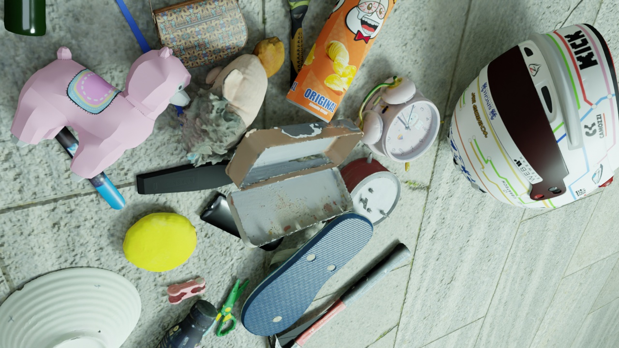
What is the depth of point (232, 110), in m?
0.46
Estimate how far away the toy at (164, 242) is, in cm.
58.4
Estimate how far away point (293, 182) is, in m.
0.52
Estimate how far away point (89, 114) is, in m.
0.40
